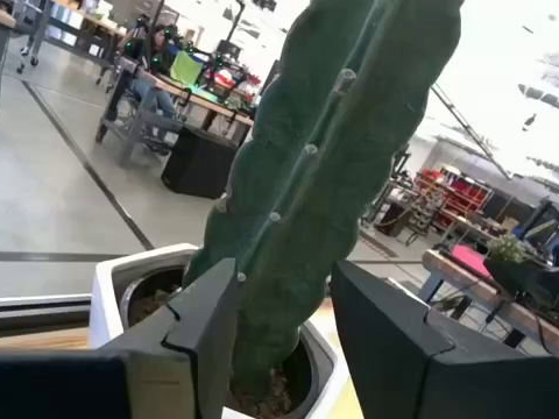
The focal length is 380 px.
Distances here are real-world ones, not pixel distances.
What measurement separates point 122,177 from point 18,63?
7.069ft

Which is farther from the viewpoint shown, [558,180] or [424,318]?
[558,180]

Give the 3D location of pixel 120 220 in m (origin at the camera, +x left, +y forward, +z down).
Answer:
(0.892, 2.061, 0.062)

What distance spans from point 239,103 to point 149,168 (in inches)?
35.59

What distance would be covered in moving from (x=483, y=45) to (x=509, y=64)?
34.8cm

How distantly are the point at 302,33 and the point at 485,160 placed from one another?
16.084 ft

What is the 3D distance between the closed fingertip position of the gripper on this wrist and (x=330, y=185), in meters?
0.078

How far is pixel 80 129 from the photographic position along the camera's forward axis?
117.02 inches

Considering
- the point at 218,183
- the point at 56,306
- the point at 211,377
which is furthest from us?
the point at 218,183

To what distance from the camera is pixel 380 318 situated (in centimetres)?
7.6

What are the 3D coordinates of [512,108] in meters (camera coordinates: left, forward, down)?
(-2.593, 4.333, -1.122)

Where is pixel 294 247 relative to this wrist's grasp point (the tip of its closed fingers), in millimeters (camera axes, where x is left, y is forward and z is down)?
(-3, 77, -1)

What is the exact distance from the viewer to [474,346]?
0.063m

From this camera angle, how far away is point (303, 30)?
170mm

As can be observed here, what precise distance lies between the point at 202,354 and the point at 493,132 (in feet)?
16.791

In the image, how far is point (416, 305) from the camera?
0.256 feet

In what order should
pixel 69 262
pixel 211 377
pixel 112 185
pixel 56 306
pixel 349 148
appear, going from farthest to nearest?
1. pixel 112 185
2. pixel 69 262
3. pixel 56 306
4. pixel 349 148
5. pixel 211 377

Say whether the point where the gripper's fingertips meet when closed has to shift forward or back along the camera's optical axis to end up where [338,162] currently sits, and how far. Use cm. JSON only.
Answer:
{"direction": "forward", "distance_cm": 6.6}

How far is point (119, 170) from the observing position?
8.724 ft

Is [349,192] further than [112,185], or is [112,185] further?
[112,185]

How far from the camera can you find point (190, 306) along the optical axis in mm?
72

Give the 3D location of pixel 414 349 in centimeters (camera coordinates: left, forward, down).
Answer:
(-2.3, 6.5, 2.4)

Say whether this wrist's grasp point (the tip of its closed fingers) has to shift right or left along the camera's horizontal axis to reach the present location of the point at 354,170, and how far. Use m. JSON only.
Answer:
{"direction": "right", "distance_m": 0.031}

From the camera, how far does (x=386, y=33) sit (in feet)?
0.523

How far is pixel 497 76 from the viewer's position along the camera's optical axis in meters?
4.365

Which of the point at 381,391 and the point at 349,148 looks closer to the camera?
the point at 381,391

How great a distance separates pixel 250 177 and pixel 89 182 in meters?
2.400
